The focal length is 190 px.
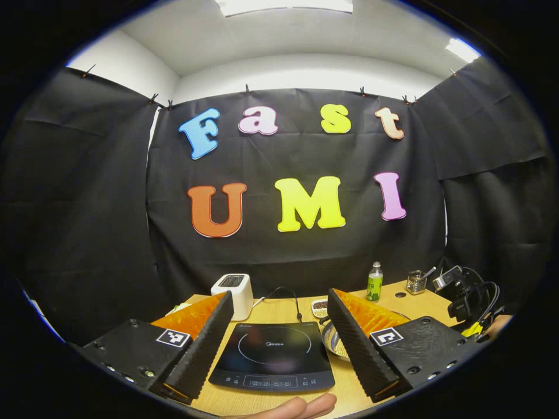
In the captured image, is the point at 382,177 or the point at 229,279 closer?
the point at 229,279

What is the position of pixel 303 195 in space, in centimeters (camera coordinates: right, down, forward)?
(11.7, -7.9, 89.4)

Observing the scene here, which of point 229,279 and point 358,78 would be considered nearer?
point 229,279

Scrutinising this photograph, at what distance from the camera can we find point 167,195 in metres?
0.891

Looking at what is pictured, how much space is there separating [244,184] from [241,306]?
2.063ft

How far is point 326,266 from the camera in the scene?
86.4 centimetres

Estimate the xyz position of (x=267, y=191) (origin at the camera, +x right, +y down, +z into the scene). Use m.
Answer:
(-0.058, -0.101, 0.900)

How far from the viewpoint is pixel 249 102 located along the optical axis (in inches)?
36.68

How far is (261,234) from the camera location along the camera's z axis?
0.886m

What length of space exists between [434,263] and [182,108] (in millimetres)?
1939

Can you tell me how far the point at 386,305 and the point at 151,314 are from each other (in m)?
1.116

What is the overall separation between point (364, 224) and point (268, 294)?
633mm

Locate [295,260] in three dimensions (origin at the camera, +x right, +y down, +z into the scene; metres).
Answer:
(0.077, 0.282, 0.874)

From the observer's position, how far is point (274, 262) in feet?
2.870

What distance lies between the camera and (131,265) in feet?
2.144

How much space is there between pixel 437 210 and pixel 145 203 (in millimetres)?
1655

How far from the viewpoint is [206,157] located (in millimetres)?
913

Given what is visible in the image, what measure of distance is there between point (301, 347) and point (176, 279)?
79.2 cm

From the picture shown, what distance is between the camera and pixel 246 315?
554 mm

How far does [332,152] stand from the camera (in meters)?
0.913

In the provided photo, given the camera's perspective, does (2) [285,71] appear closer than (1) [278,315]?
No
